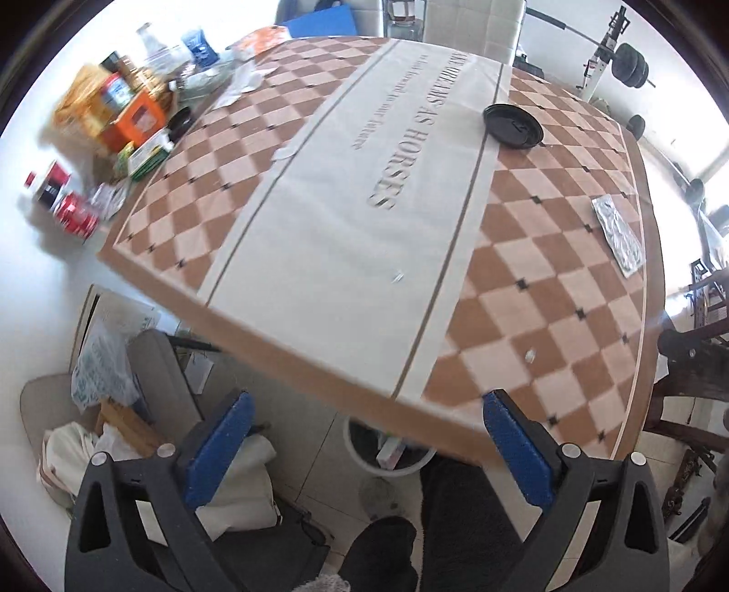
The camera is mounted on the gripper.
Depth estimate for the spot at column 314, row 493, please. Measure in centimetres. Use a full sentence.
Answer: The picture puts the spot at column 314, row 493 at a depth of 89.1 cm.
Please tell me the depth of the spot at column 288, row 279 as seen from the camera. Measure in centimetres. Use a full sentence.
Answer: The spot at column 288, row 279 is at a depth of 28.9 cm.
is the spot at column 172, row 135 nearer to camera compared to the spot at column 455, row 216
Reply YES or NO.
Answer: NO.
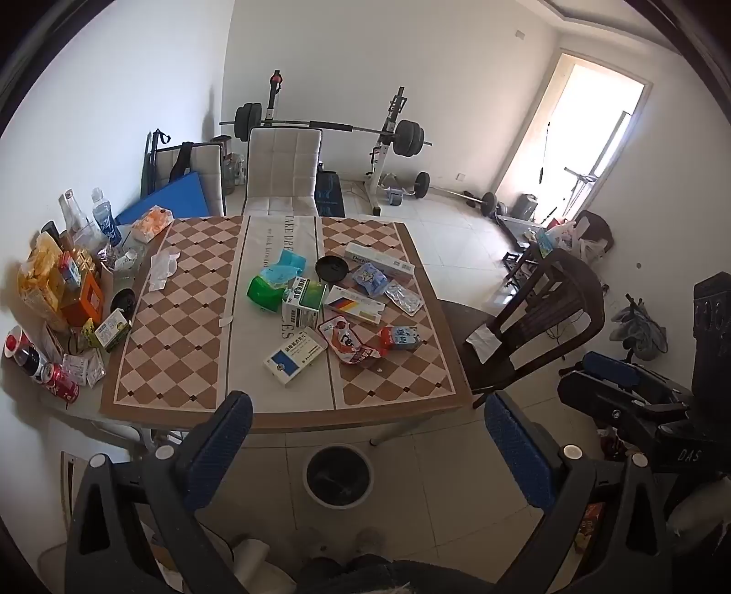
Depth estimate for the spot at column 297, row 535, please. Measure in centimetres. Use a full sentence.
Answer: The picture puts the spot at column 297, row 535 at a depth of 82.6 cm.
Please tell me the depth of the spot at column 394, row 416 as seen from the camera. Measure in centimetres. Use a full sentence.
Answer: The spot at column 394, row 416 is at a depth of 51.5 cm.
is the spot at column 416, row 145 nearer to camera compared to the spot at column 216, row 459
Reply YES or NO.
Answer: NO.
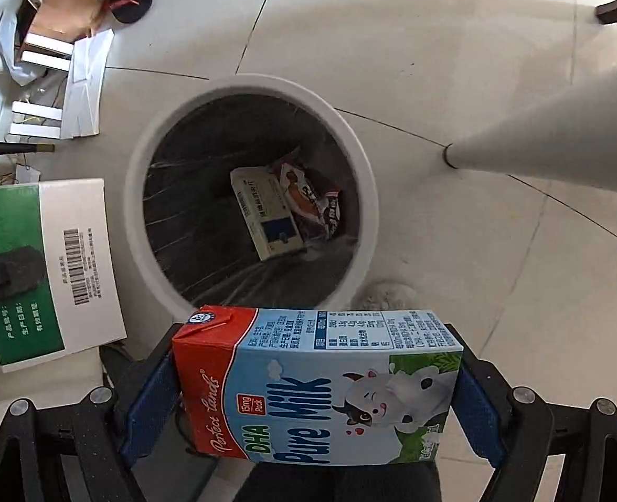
Depth estimate for the spot at column 501, row 8, please. Measure in centimetres. Use a full sentence.
Answer: The picture puts the spot at column 501, row 8 at a depth of 39.0 cm.
Please tell me the depth of the spot at column 404, row 333 as seen from the camera. Measure in centimetres. Use a full sentence.
Answer: The spot at column 404, row 333 is at a depth of 9.9 cm.
is the spot at column 168, row 26 nearer to camera compared to the spot at column 236, row 267
Reply YES or NO.
Answer: NO.
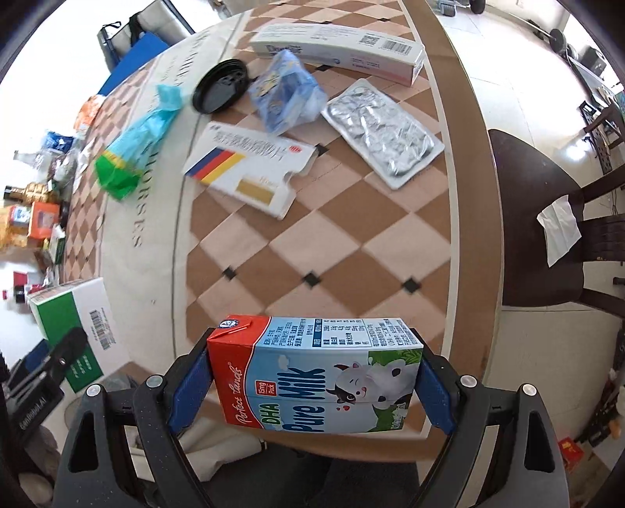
Depth estimate for the spot at column 172, row 246, please. Measure in centimetres. Use a full sentence.
Answer: The picture puts the spot at column 172, row 246 at a depth of 25.1 cm.
Please tell me the depth of the spot at column 123, row 207 as seen from the camera. Measure in centimetres. Use a full sentence.
Answer: The spot at column 123, row 207 is at a depth of 28.9 cm.
is the spot at column 368, row 202 nearer to camera compared to the spot at column 163, row 307
Reply YES or NO.
Answer: YES.
